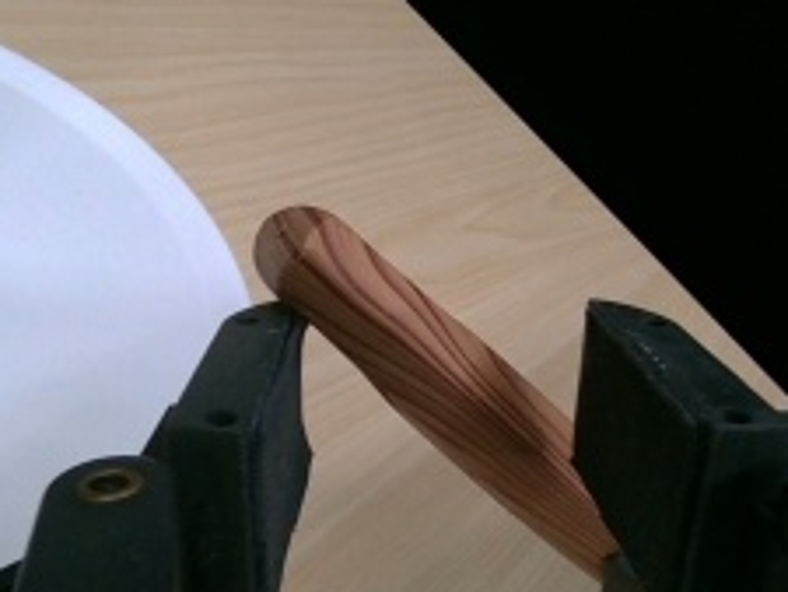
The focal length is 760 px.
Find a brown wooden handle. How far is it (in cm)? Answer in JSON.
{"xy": [450, 387], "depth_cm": 11.0}
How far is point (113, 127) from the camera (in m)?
0.242
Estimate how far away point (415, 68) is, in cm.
42.7
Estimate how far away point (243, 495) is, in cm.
7.7
